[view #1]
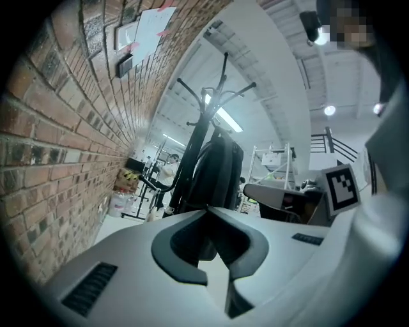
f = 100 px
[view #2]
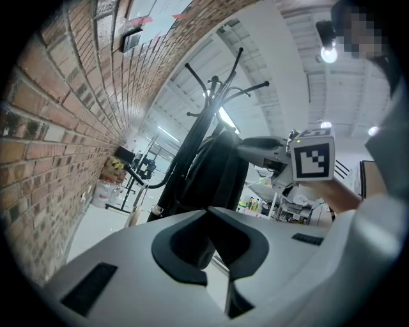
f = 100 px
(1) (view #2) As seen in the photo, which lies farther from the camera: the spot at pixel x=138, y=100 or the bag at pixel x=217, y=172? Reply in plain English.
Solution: The spot at pixel x=138, y=100, I'd say.
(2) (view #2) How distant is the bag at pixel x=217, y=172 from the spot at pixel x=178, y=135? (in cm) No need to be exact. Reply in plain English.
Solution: Somewhere around 386 centimeters.
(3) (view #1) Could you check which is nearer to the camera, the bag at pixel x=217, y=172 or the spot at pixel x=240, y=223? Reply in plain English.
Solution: The spot at pixel x=240, y=223 is in front.
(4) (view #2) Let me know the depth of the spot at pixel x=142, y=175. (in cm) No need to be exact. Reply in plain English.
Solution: 231 centimeters from the camera.
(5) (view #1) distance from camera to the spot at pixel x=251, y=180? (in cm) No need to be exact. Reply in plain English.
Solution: 147 centimeters, roughly.
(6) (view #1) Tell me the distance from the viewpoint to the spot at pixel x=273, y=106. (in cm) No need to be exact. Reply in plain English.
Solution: The spot at pixel x=273, y=106 sits about 148 centimeters away.
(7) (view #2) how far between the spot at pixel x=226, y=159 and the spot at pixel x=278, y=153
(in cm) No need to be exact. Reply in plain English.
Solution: Around 11 centimeters.
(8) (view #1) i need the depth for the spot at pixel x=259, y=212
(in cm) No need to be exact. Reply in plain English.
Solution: I'd say 114 centimeters.
